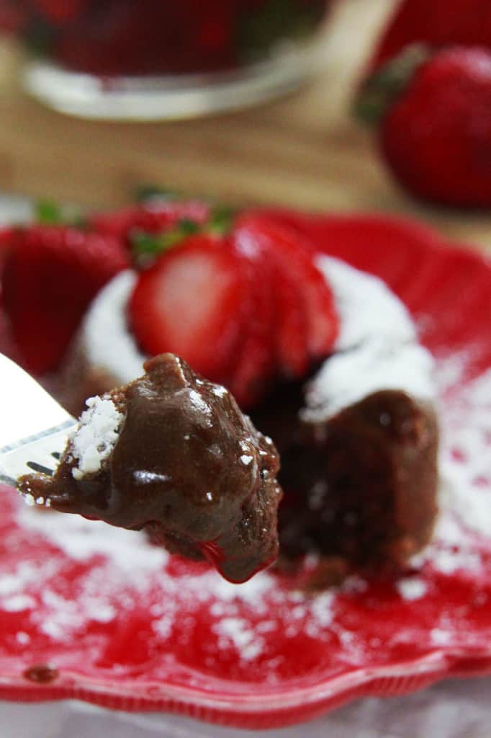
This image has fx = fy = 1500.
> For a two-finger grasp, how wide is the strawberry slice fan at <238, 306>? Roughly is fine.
0.04 m
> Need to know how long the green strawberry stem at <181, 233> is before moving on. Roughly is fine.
0.02 m
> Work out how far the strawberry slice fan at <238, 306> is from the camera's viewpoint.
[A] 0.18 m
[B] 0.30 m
B
